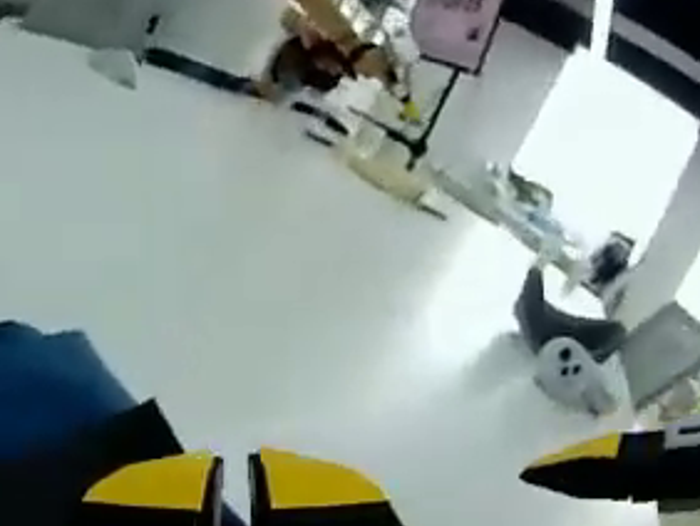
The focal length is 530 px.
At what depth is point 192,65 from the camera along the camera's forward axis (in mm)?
1271

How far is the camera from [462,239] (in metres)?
1.091

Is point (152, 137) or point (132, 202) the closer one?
point (132, 202)

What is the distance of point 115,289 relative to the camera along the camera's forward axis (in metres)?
0.274

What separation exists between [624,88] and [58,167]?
19.985ft

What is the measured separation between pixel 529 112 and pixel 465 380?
5.763 meters

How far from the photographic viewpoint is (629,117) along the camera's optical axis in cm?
510.1

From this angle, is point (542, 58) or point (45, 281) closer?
point (45, 281)

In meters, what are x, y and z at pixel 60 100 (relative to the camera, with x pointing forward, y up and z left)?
(0.513, 0.185, 0.325)

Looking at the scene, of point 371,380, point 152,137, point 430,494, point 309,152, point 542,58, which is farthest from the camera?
point 542,58

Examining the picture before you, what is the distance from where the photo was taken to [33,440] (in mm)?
152

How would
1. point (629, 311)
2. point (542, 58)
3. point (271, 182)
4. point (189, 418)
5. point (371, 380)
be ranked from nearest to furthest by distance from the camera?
point (189, 418) < point (371, 380) < point (271, 182) < point (629, 311) < point (542, 58)

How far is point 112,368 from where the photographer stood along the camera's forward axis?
219 millimetres

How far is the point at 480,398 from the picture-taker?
419 mm

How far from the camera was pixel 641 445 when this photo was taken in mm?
203

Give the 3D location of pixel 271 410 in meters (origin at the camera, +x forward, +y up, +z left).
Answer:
(0.262, -0.076, 0.038)

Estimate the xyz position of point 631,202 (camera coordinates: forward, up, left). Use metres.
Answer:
(5.101, 0.571, -3.094)

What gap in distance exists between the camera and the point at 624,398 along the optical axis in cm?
68.6

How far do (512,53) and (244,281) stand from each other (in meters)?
6.101

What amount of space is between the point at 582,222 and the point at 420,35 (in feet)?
13.201

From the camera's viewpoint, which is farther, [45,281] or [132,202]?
[132,202]

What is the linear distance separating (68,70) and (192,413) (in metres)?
0.645

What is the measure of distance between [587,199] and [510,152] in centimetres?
102.2
